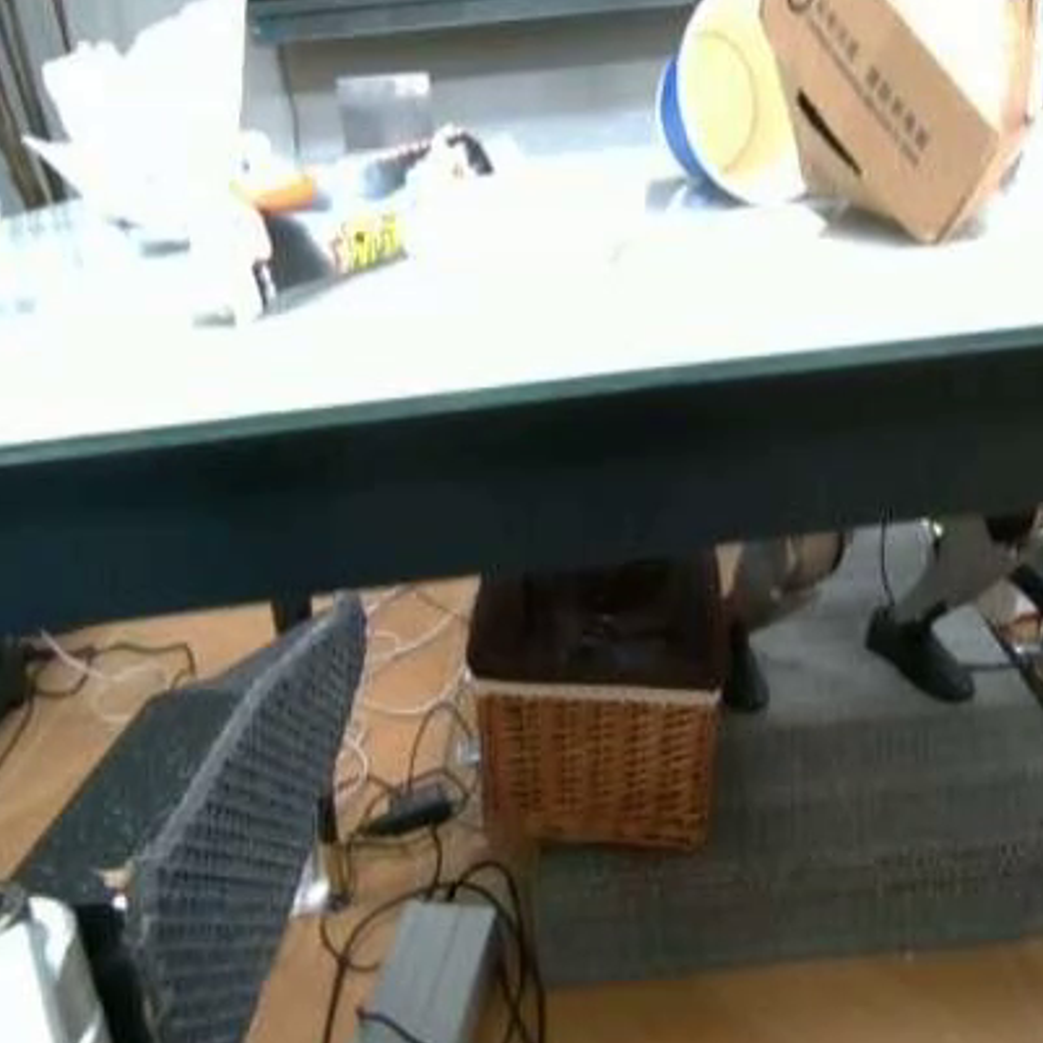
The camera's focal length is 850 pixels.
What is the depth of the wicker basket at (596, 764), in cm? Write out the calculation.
Physical size ~ 29.6 cm
Edges: (481, 760), (713, 770)
Size in the image = sqrt((713 - 481)**2 + (770 - 760)**2) = 232 px
Depth = focal length * physical size / size in the image = 850 * 29.6 / 232 = 108.4 cm
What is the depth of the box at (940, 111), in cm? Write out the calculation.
Physical size ~ 8.9 cm
Edges: (792, 111), (1033, 111)
Size in the image = 1033 - 792 = 241 px
Depth = focal length * physical size / size in the image = 850 * 8.9 / 241 = 31.4 cm
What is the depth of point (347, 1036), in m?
1.084
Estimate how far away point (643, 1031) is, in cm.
106.1
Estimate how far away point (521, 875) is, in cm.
126.8
